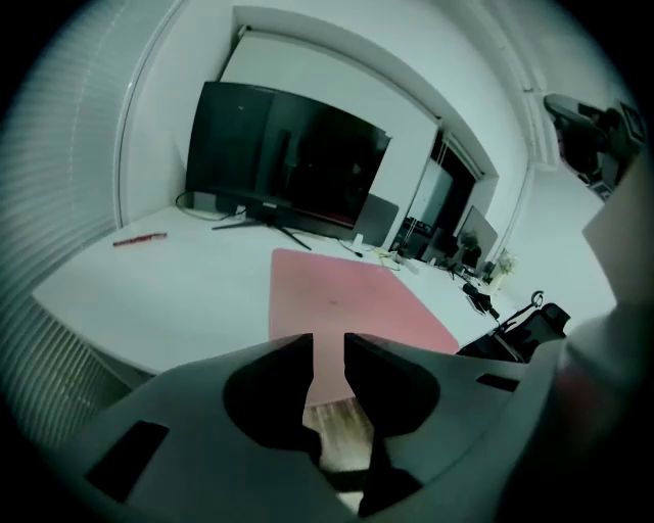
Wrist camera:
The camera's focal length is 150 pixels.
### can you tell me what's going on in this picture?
a gripper is held over a white desk with a pink mat and a big black monitor, with more desks and an office chair off to the right.

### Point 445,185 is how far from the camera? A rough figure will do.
118 centimetres

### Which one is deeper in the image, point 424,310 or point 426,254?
point 426,254

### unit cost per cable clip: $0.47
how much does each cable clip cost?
each cable clip costs $0.47.

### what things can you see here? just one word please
monitor

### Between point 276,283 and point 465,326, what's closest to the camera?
point 276,283

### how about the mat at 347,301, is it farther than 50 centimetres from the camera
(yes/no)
no

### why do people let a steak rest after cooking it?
so it keeps its juices

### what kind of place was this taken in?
an office with desks

